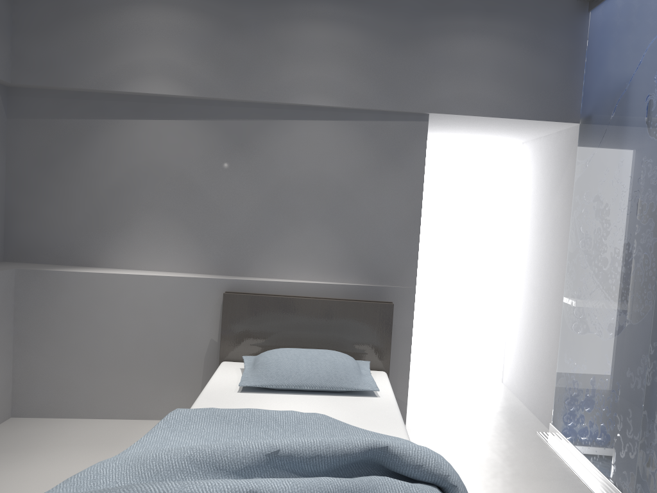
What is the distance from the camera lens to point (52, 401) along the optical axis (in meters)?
3.44

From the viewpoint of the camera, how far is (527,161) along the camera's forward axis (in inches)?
177

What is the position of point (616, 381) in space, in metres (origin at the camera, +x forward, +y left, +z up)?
(2.92, -1.48, -0.69)

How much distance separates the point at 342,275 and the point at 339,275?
21 mm

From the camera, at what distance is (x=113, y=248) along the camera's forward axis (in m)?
3.62

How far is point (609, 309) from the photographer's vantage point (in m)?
3.03

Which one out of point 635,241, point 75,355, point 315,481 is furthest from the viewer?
point 75,355

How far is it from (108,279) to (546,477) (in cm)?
273

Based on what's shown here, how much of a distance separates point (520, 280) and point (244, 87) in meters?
2.59

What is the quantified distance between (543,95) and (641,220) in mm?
1140

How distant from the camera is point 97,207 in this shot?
3.61 meters

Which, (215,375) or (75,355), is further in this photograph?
(75,355)

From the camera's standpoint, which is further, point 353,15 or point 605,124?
point 353,15

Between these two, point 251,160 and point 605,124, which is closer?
point 605,124

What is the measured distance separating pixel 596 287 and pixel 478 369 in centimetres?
215

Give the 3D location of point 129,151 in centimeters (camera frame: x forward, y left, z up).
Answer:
(358, 125, 60)

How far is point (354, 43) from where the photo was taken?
11.4ft

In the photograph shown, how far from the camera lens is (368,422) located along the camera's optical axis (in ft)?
8.41

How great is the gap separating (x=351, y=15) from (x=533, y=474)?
2851mm

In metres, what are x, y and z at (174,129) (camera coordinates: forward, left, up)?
(3.57, 0.97, 0.74)

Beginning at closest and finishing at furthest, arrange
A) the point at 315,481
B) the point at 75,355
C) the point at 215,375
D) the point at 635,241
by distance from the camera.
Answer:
the point at 315,481 < the point at 635,241 < the point at 215,375 < the point at 75,355

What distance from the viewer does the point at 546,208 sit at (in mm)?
4063

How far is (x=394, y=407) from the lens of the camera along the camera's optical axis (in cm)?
279
